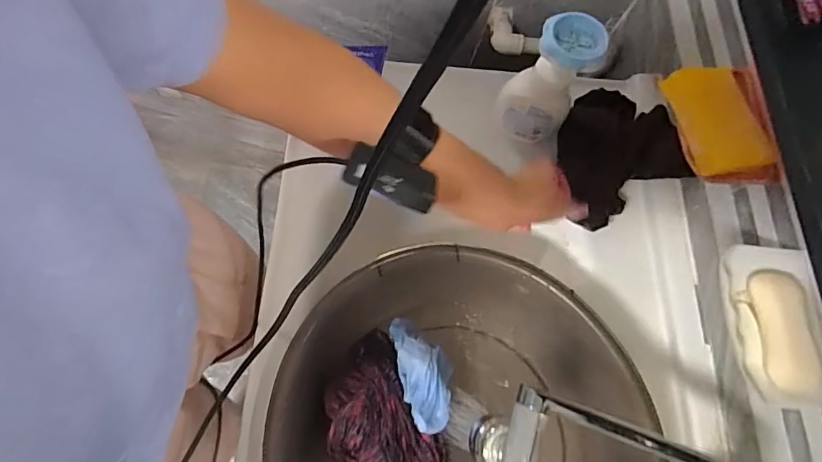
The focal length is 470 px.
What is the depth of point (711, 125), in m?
0.449
